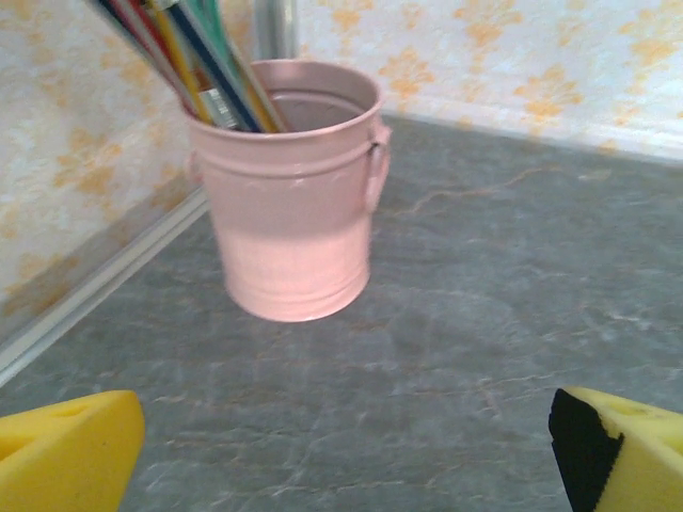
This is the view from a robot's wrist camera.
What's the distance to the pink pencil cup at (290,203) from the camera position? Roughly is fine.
7 inches

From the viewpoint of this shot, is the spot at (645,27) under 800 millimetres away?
yep

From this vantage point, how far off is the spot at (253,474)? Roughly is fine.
7 inches

